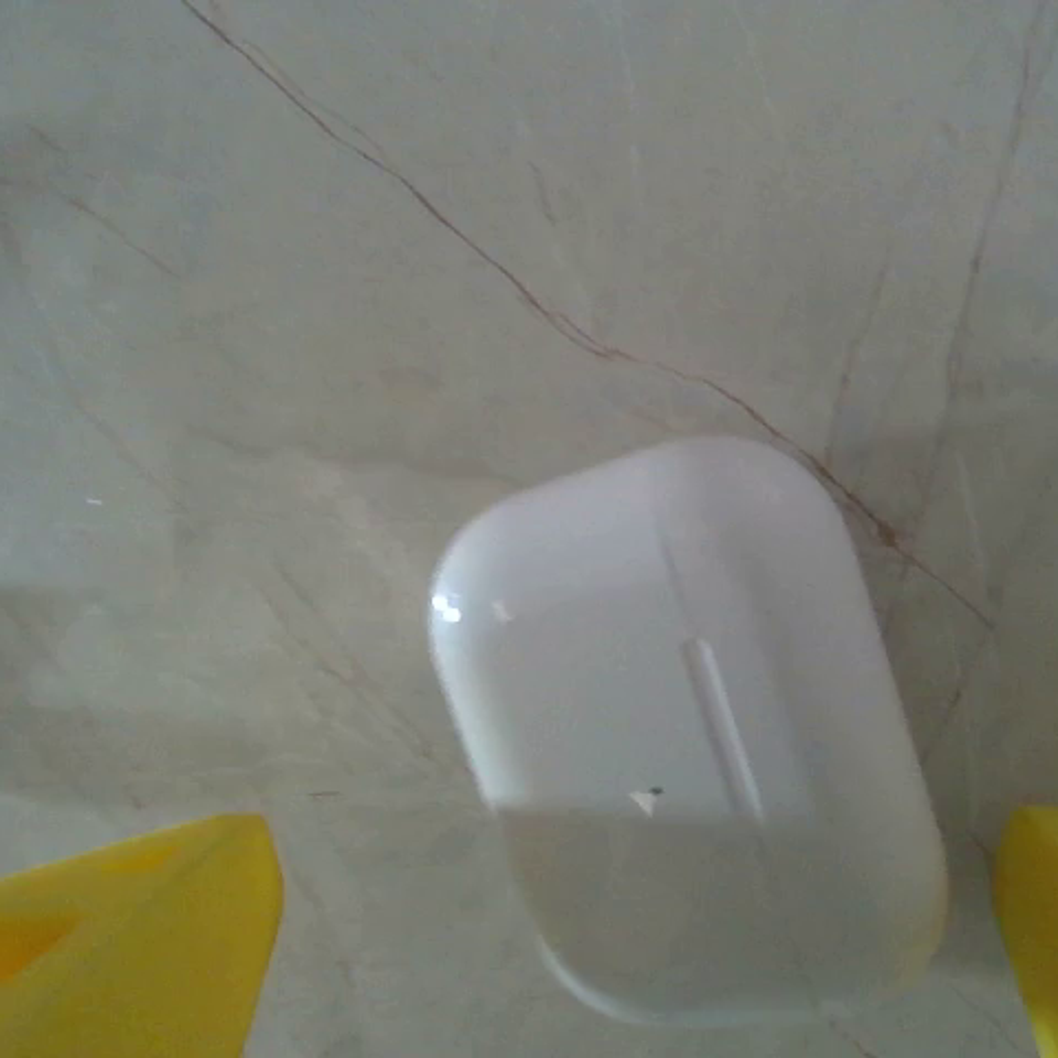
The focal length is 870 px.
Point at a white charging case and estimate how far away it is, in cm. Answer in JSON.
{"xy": [686, 730], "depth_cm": 8.0}
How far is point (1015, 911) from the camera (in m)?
0.089
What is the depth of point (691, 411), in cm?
9.5
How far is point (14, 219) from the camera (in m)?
0.112
